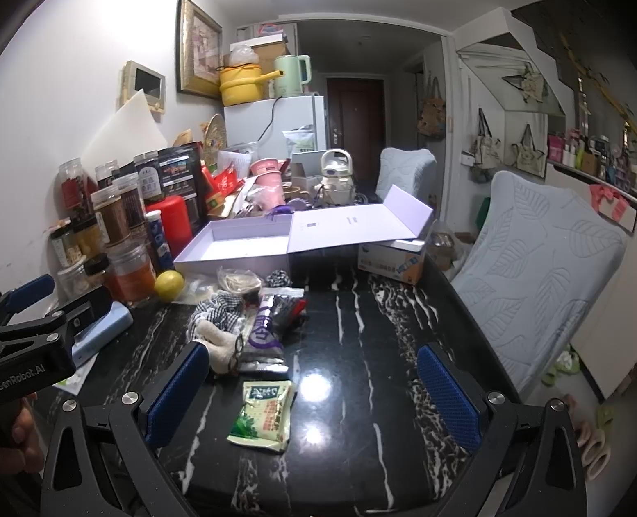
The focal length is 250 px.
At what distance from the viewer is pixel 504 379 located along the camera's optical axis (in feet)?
0.74

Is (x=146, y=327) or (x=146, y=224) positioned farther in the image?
(x=146, y=224)

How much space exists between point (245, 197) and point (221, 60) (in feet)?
3.50

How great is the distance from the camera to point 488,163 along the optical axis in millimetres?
1699

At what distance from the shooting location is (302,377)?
267 millimetres

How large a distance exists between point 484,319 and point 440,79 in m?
2.28

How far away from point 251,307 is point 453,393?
32.6 cm

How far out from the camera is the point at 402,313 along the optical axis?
359 mm

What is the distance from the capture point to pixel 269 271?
17.01 inches

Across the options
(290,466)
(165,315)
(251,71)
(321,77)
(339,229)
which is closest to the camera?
(290,466)

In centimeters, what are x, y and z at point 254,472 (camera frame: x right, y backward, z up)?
(-5.8, -16.2, -19.4)

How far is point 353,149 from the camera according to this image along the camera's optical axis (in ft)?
12.53

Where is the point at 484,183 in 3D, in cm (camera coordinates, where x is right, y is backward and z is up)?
(149.2, -184.2, 68.7)

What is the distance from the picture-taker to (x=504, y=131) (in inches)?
64.06

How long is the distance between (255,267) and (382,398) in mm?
296

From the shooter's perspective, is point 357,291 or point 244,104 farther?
point 244,104

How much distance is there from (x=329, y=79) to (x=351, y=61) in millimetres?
764

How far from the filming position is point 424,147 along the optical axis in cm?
270.0

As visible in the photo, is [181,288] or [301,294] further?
[181,288]

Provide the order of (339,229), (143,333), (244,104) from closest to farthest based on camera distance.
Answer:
(143,333) → (339,229) → (244,104)

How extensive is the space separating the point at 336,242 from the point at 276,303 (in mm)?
164

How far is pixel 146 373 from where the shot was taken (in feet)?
0.84

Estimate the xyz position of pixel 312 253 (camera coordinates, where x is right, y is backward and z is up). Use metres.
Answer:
(-0.012, -0.541, 0.010)
